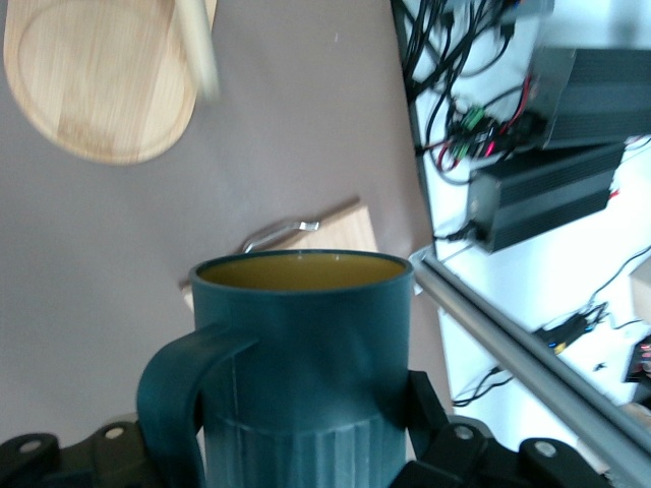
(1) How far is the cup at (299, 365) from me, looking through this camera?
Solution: 106mm
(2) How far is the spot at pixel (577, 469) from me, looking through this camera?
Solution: 93mm
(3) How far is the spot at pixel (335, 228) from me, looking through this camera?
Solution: 481mm
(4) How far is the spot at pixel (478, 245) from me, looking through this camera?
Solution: 589mm
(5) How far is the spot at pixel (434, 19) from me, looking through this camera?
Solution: 409mm
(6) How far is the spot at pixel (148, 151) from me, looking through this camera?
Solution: 360mm
